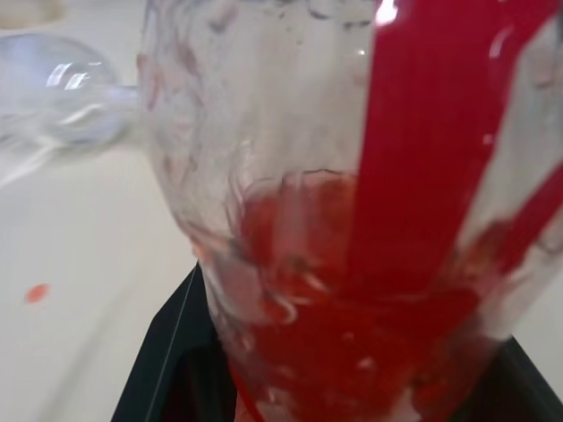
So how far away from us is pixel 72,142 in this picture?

It's about 25.0 centimetres away.

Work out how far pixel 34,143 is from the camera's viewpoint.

It's 25.2 centimetres away.

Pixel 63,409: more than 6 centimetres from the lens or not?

yes

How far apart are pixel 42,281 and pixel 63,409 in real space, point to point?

approx 6.8 centimetres

